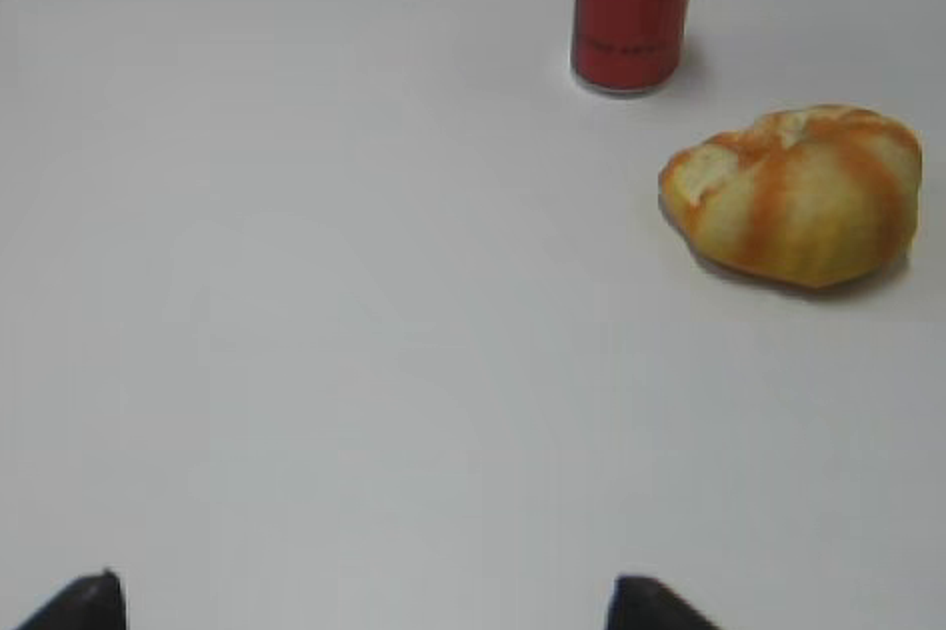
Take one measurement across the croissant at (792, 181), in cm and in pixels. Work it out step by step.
Actual size ≈ 7.7 cm
Opposite edges: (782, 113), (808, 287)
Size in the image = √((808 − 782)² + (287 − 113)²) = 176 px
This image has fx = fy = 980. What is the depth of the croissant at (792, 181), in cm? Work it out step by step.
Distance from the camera = focal length × actual size / size in the image = 980 × 7.7 / 176 = 42.9 cm
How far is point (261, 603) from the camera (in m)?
0.36
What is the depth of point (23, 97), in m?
0.56
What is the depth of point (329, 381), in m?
0.42
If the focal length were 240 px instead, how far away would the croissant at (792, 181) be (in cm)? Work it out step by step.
Distance from the camera = focal length × actual size / size in the image = 240 × 7.7 / 176 = 10.5 cm
